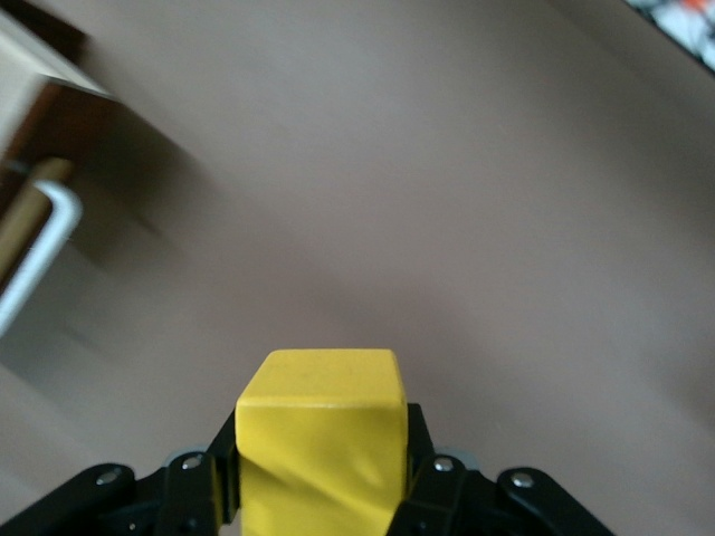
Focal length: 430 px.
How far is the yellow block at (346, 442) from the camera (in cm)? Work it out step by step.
Real size ~ 4.7 cm
Edges: (237, 442), (406, 442)
Size in pixels = 406 - 237 = 169 px
Distance = focal length * real size / size in pixels = 430 * 4.7 / 169 = 12.0 cm
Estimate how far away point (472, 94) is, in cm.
44.1
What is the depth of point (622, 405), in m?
0.481
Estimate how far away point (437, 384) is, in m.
0.494
